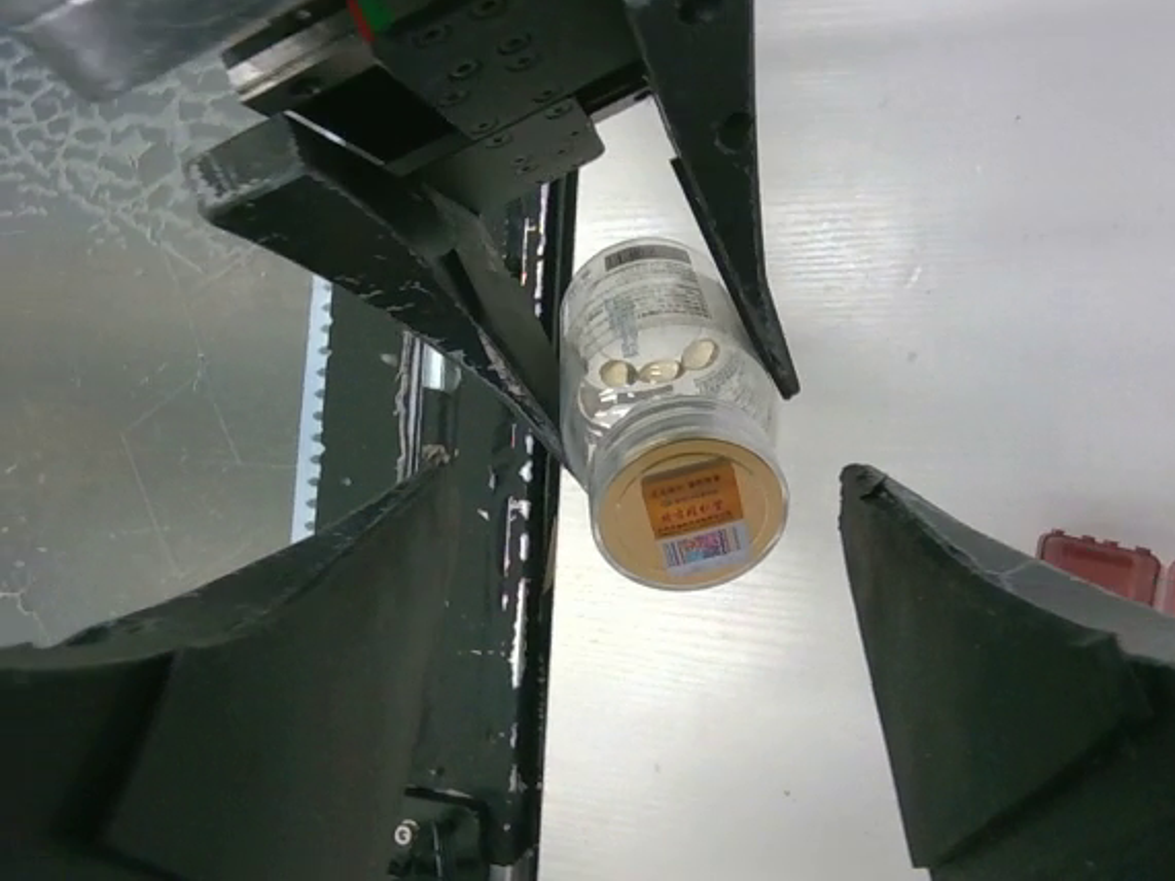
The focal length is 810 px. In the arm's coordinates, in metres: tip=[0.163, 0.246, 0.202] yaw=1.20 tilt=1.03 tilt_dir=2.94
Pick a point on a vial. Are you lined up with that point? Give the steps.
Vial: at (669, 398)
Spot straight below the gripper: (648, 480)
Error right in the image: about 0.001 m
Error up in the image: about 0.016 m
Image right, in the arm's axes = (cos(yaw), sin(yaw)) = (cos(1.20), sin(1.20)) = (0.362, 0.932)
Image up, in the arm's axes = (-sin(yaw), cos(yaw)) = (-0.932, 0.362)
Move = error right * image right + error up * image up = 0.001 * (0.362, 0.932) + 0.016 * (-0.932, 0.362) = (-0.015, 0.007) m
Goal = tip + move = (0.163, 0.246) + (-0.015, 0.007) = (0.148, 0.253) m
Distance to move = sqrt((-0.015)^2 + 0.007^2) = 0.017 m
Lined up (within 0.02 m)? 0.017 < 0.02, so yes
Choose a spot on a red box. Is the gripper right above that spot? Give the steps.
Red box: at (1114, 567)
Spot straight below the gripper: (648, 480)
Error right in the image: about 0.120 m
Error up in the image: about -0.030 m
Image right, in the arm's axes = (cos(yaw), sin(yaw)) = (cos(1.20), sin(1.20)) = (0.362, 0.932)
Image up, in the arm's axes = (-sin(yaw), cos(yaw)) = (-0.932, 0.362)
Move = error right * image right + error up * image up = 0.120 * (0.362, 0.932) + (-0.030) * (-0.932, 0.362) = (0.071, 0.101) m
Goal = tip + move = (0.163, 0.246) + (0.071, 0.101) = (0.234, 0.347) m
Distance to move = sqrt(0.071^2 + 0.101^2) = 0.123 m
Lined up (within 0.02 m)? 0.123 >= 0.02, so no
